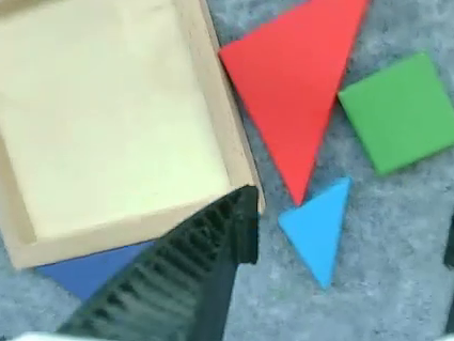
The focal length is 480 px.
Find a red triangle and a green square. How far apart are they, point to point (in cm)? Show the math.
Red triangle: pixel (299, 77), depth ≈ 18.2 cm
Green square: pixel (402, 113), depth ≈ 17.6 cm
Gap in the image plane ≈ 4.0 cm
Depth gap = 18.2 − 17.6 = 0.6 cm
Straight-line distance = √(gap in the image plane² + depth gap²) = √(4.0² + 0.6²) = 4.0 cm
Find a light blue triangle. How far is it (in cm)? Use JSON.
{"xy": [319, 227], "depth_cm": 18.8}
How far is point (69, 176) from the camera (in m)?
0.217
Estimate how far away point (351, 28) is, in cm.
17.6
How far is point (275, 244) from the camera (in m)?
0.203
